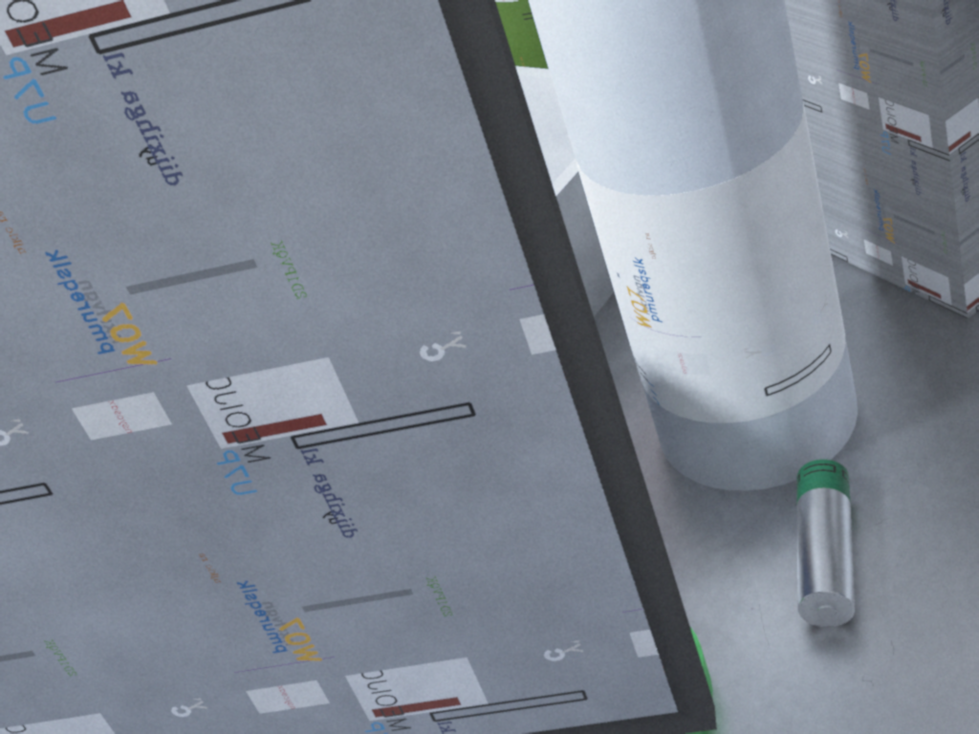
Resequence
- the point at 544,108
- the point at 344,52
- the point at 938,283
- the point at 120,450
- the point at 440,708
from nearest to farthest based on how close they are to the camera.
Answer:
the point at 344,52
the point at 120,450
the point at 440,708
the point at 938,283
the point at 544,108

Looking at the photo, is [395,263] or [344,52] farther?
[395,263]

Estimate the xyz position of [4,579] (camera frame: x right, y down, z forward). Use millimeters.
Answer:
(-127, 56, 403)

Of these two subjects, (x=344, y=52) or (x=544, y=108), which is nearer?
(x=344, y=52)

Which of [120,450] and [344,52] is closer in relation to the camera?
[344,52]

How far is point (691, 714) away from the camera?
429 mm

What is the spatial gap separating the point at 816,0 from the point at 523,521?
353 mm

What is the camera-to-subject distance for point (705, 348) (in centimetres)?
60.0

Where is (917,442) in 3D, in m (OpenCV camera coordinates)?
(0.179, 0.032, 0.642)

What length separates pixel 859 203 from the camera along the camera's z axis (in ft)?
2.32

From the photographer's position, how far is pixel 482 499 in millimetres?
376

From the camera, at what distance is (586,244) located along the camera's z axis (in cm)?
75.0

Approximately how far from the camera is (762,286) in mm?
582

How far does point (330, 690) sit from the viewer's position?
0.43 metres

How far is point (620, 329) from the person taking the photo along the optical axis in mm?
754

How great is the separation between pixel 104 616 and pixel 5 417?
7.3 cm

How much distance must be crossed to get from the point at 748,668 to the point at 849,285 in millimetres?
227

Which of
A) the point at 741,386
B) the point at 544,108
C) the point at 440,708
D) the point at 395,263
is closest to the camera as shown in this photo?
the point at 395,263

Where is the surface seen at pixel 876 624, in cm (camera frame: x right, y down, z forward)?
(14.6, 9.7, 57.9)

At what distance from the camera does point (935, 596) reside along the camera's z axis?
1.905 feet

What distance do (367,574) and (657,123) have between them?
216 mm

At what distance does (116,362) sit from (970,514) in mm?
379

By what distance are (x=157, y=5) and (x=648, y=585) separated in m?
0.19
